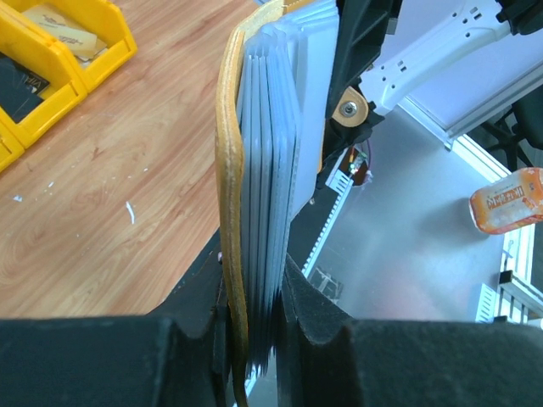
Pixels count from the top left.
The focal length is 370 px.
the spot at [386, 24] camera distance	21.4 cm.
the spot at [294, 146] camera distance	7.0 cm.
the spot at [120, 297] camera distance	45.3 cm.
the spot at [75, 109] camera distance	52.3 cm.
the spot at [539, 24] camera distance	46.0 cm.
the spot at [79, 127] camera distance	51.5 cm.
